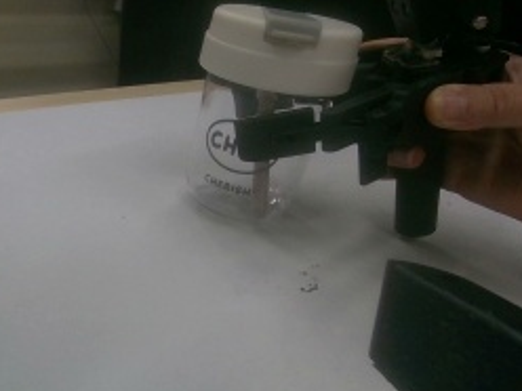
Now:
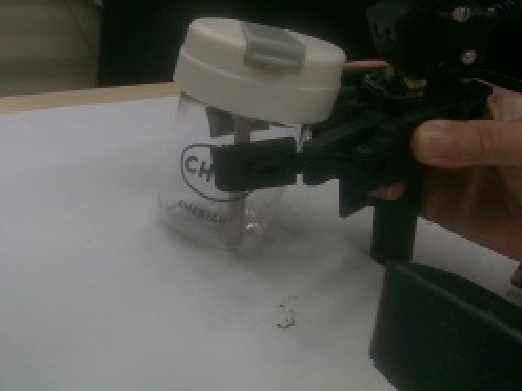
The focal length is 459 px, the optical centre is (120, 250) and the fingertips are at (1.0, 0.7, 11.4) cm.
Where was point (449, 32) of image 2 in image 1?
[462, 0]
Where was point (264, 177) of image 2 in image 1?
[284, 145]
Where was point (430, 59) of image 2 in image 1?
[445, 29]
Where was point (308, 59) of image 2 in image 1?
[324, 34]
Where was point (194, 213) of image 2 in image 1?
[220, 186]
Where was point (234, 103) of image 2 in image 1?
[256, 78]
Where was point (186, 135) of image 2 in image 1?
[212, 116]
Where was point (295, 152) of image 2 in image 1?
[313, 121]
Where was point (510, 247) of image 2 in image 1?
out of view
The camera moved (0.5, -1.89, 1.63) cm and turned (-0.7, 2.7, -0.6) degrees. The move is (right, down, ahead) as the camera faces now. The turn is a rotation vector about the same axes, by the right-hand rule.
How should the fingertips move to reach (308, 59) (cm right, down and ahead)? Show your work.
In image 1: (324, 34)
Lens distortion: small, but the shift is too small to rely on once the turn is undone
Depth ≈ 19.9 cm
Right of the camera = (x - centre x) * depth / focal length = (308 - 120) * 19.9 / 459 = 8.2 cm
Down from the camera = (y - centre y) * depth / focal length = (59 - 250) * 19.9 / 459 = -8.3 cm
Offset = (right, down, depth) - fingertips = (8.2, -8.3, 19.9) - (1.0, 0.7, 11.4) = (7.2, -9.0, 8.5) cm
Between the fingers? no
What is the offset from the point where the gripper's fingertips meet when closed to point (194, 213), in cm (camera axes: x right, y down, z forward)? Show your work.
In image 1: (220, 186)
Lens distortion: small
With the camera's turn undone = (220, 186) rotated by (0.7, -2.7, 0.6) degrees = (198, 182)
Disparity in y = 182 - 213 = -31 px
Pixels from centre = 182 - 250 = -68 px
Depth = (focal length * move down - pixels from centre * move ahead) / disparity = (459 * (-1.89) - (-68) * 1.63) / (-31) = (-867.51 - (-110.84)) / (-31) = -756.67 / (-31) = 24.4 cm
Right of the camera = (x - centre x) * depth / focal length = (194 - 120) * 24.4 / 459 = 3.9 cm
Down from the camera = (y - centre y) * depth / focal length = (213 - 250) * 24.4 / 459 = -2.0 cm
Offset = (right, down, depth) - fingertips = (3.9, -2.0, 24.4) - (1.0, 0.7, 11.4) = (2.9, -2.7, 13.0) cm
Between the fingers? no
